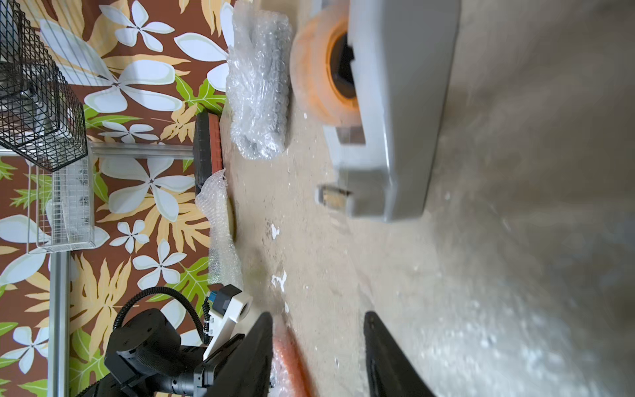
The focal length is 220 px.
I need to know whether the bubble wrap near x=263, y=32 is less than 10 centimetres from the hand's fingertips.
Nope
